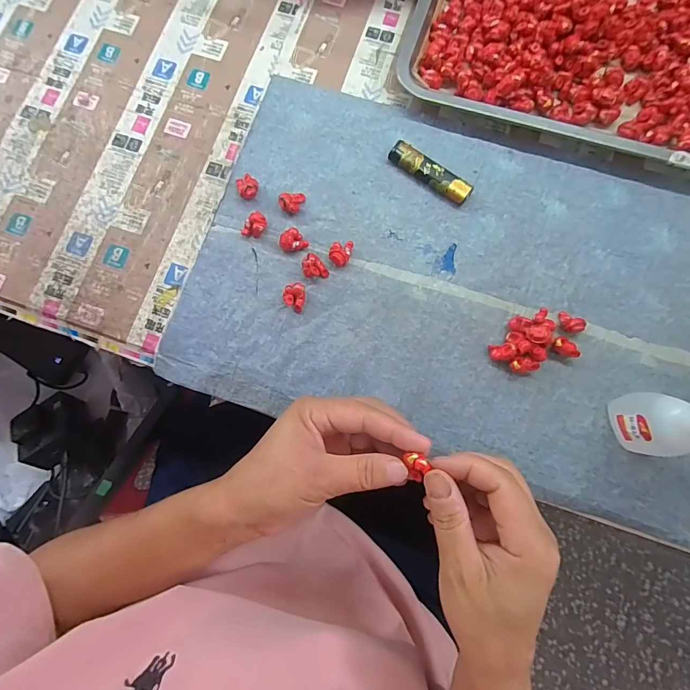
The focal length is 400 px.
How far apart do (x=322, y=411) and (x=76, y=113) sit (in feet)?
1.225

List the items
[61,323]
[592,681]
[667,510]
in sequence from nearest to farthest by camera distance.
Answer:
[667,510]
[61,323]
[592,681]

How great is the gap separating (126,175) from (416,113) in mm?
275

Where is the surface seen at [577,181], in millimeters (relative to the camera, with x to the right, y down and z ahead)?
(209, -148, 351)

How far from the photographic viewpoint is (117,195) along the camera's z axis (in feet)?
1.171

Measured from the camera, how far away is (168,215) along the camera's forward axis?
353 mm

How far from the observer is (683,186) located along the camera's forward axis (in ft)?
1.147

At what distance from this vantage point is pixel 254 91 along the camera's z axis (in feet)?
1.217

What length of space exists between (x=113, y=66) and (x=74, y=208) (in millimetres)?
151

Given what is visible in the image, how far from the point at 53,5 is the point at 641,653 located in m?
1.493

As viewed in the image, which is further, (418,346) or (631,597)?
(631,597)

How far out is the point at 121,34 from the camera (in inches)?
15.06

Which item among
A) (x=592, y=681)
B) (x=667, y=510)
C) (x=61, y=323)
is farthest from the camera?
(x=592, y=681)

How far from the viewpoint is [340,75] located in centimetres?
37.3

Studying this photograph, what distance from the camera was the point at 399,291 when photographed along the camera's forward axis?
339 millimetres

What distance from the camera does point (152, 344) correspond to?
0.335m

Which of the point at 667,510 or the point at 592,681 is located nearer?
the point at 667,510

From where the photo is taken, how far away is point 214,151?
1.191 ft

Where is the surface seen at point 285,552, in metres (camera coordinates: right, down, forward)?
(-0.056, 0.191, 0.375)

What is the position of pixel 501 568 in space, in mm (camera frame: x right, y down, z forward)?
(87, 123, 226)

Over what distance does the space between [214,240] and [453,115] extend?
0.816ft

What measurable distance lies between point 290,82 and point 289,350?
26.2cm

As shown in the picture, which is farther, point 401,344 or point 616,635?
point 616,635
